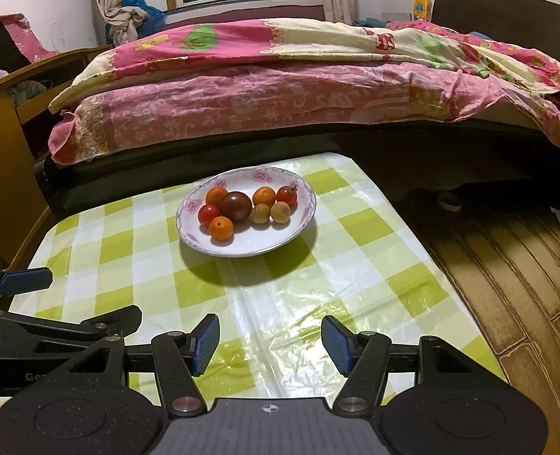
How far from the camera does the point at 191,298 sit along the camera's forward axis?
0.289m

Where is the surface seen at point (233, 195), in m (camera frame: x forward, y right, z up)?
(0.351, -0.058, 0.040)

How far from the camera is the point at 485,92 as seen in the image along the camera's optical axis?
1.451 feet

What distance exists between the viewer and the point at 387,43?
45.5 cm

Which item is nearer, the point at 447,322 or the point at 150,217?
the point at 447,322

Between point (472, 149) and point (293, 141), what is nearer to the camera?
point (293, 141)

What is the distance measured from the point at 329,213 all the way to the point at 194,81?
29.5 cm

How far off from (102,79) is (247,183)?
33.3 cm

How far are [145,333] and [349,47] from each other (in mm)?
548

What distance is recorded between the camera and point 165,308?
0.280 metres

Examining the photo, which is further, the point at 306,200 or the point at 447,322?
the point at 306,200

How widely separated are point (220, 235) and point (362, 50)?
0.425 m

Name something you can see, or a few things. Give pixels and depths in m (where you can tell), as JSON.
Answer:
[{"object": "white flowered plate", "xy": [293, 227]}, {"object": "dark purple tomato", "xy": [236, 206], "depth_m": 0.347}]

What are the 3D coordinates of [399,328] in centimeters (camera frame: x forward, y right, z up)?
(24.1, 11.5, -9.4)

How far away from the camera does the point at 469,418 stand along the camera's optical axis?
0.134 feet

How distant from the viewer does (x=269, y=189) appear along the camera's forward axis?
14.58 inches

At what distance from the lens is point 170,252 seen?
0.342 meters

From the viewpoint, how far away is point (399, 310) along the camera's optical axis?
25.6cm
